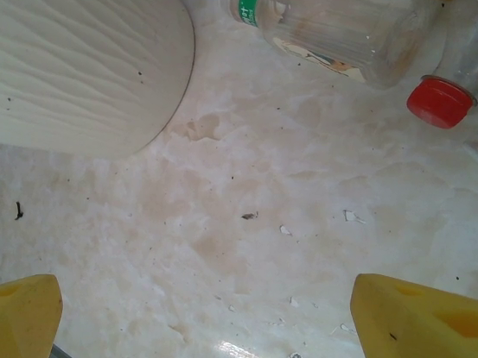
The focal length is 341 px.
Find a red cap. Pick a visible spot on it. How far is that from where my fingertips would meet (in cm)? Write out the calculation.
Where the fingertips would meet: at (206, 291), depth ≈ 9.3 cm
Red cap: at (439, 101), depth ≈ 18.9 cm
Ahead = object depth - fingertip depth = 18.9 - 9.3 = 9.6 cm
Right of the fingertips ≈ 13.1 cm
Down from the fingertips ≈ -7.0 cm
Straight-line distance = √(ahead² + right² + down²) = √(9.6² + 13.1² + (-7.0)²) = 17.7 cm
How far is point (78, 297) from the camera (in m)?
0.40
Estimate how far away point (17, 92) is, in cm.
24.2
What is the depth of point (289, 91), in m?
0.29
